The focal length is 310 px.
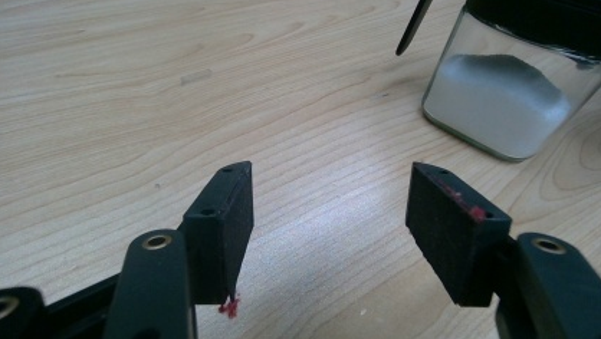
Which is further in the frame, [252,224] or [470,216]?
[252,224]

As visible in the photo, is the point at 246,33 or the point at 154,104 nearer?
the point at 154,104

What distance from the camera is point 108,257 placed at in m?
0.129

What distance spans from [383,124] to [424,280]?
0.098 metres

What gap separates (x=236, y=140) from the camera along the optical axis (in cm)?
17.8

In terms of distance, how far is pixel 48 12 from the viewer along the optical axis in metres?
0.257

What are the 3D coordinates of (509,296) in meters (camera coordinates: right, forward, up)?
(0.043, 0.063, -0.026)

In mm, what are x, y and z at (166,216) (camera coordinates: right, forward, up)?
(-62, 144, -22)

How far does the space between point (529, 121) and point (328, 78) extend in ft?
0.406

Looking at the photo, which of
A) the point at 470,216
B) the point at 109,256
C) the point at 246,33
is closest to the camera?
the point at 470,216

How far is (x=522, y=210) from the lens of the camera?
15.9cm

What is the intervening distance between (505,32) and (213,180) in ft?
0.465

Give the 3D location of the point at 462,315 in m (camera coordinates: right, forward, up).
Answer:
(0.064, 0.124, -0.058)

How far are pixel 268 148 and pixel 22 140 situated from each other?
132mm

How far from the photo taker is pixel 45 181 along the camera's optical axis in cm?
15.1

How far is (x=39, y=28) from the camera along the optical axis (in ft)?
0.788

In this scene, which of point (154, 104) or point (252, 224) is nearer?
point (252, 224)

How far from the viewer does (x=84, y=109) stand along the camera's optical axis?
0.186 meters

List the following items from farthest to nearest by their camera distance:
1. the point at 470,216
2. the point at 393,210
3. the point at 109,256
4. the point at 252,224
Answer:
the point at 393,210 → the point at 109,256 → the point at 252,224 → the point at 470,216

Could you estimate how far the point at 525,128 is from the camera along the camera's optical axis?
161mm

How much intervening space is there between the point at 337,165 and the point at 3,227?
0.510ft

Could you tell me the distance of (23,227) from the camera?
136 mm

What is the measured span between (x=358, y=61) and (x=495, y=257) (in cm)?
20.1
